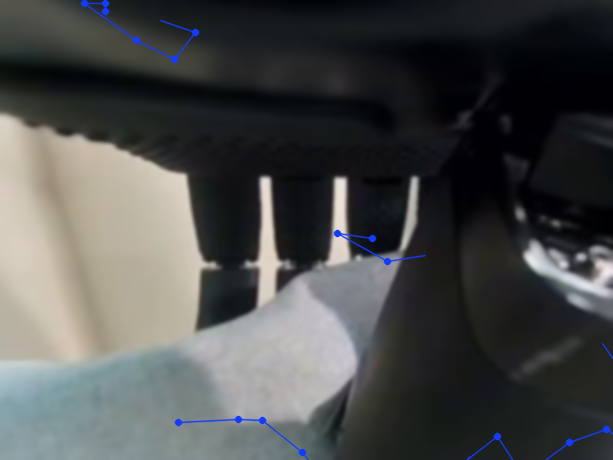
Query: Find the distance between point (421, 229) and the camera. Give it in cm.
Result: 7.9
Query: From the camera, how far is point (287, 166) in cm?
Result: 9.1
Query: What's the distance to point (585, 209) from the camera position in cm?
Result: 6.5
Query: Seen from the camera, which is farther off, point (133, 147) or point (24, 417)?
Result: point (24, 417)
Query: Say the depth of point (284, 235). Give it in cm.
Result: 13.9
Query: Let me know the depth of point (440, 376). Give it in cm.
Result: 7.5
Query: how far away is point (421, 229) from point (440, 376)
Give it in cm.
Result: 2.4
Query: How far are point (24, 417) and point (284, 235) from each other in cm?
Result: 7.2
